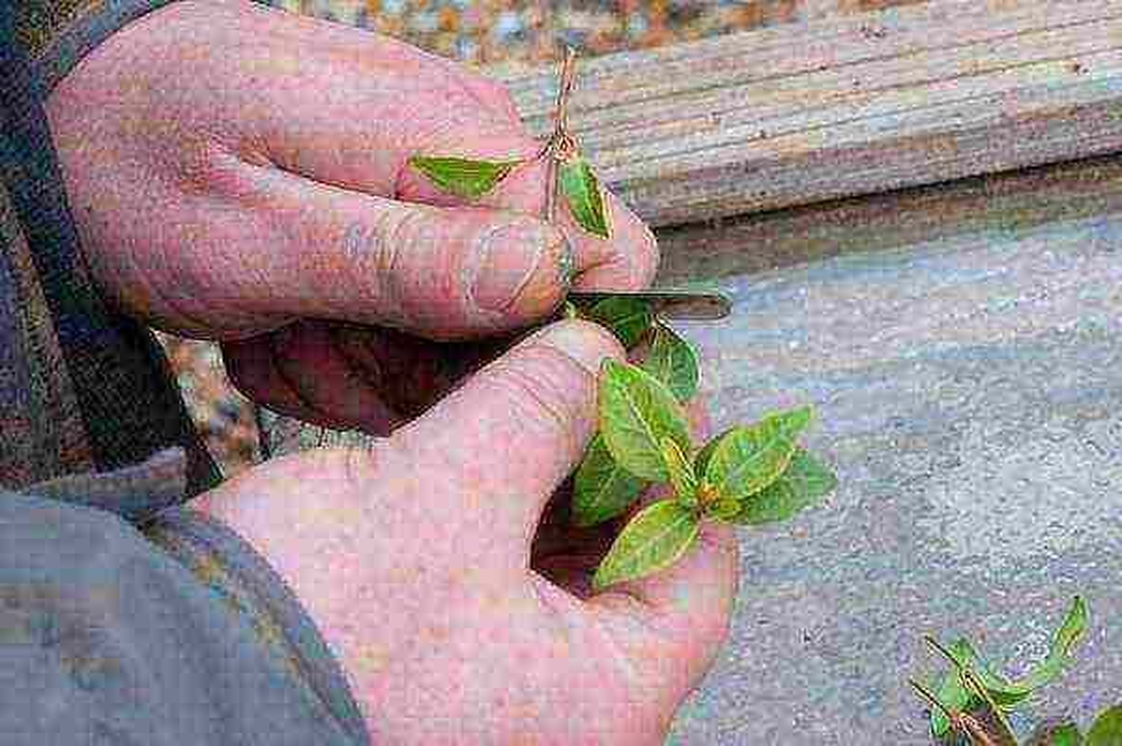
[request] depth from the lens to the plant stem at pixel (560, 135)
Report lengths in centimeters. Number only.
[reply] 47.9
